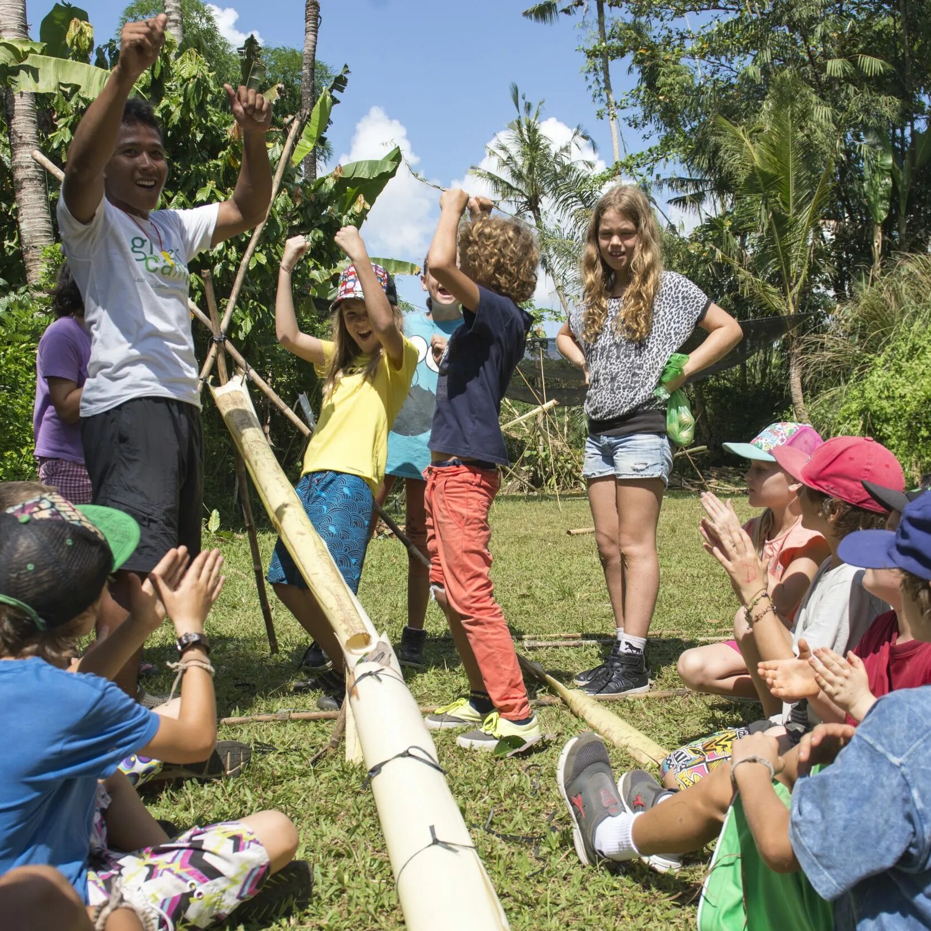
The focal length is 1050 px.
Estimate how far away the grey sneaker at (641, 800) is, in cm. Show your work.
Opposite edges: (637, 769), (673, 873)
True span parallel to the image plane ≈ 33.3 cm
Apparent span = √((673 - 637)² + (873 - 769)²) = 110 px
Depth = focal length × true span / apparent span = 1050 × 33.3 / 110 = 317.9 cm
